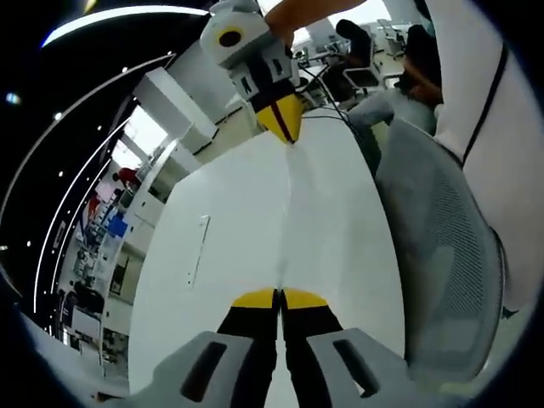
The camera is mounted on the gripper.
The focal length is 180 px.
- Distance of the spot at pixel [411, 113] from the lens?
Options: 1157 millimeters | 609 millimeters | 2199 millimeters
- 609 millimeters
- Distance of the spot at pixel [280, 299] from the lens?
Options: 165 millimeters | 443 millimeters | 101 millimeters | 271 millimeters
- 101 millimeters
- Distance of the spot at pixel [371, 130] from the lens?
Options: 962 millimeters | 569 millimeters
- 962 millimeters
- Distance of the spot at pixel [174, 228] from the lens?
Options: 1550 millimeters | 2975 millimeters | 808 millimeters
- 808 millimeters
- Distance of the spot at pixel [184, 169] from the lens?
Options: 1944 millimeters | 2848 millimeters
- 2848 millimeters
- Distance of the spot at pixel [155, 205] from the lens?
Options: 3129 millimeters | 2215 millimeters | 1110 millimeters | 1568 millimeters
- 2215 millimeters
